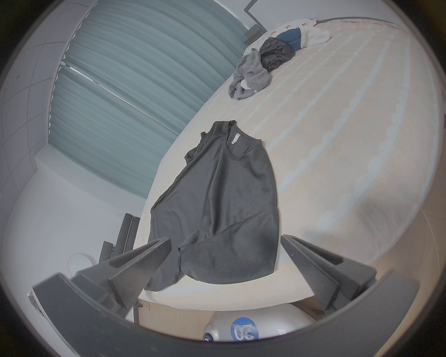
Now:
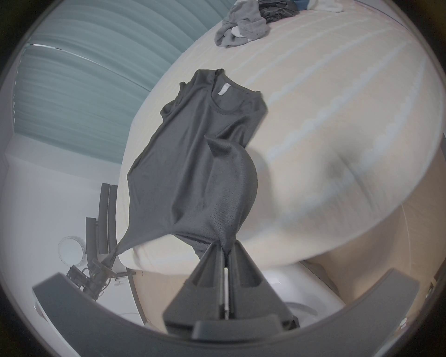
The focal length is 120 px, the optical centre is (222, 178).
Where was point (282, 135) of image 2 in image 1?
[280, 176]
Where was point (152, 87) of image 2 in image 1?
[179, 132]
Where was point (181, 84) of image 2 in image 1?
[202, 133]
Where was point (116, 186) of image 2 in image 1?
[138, 218]
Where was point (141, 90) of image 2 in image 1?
[170, 135]
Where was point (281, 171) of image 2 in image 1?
[280, 208]
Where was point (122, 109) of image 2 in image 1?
[153, 149]
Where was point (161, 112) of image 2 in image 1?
[185, 157]
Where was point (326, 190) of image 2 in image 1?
[321, 222]
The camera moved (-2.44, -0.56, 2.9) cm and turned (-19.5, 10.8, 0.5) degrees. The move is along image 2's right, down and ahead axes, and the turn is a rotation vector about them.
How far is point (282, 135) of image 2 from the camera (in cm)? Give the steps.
Match in image 1: (280, 176)
Lens distortion: too large to triangulate
Depth by eye: about 14.2 cm
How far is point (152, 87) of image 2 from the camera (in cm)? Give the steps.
Match in image 1: (179, 132)
Lens distortion: too large to triangulate
Depth by eye: about 112.2 cm
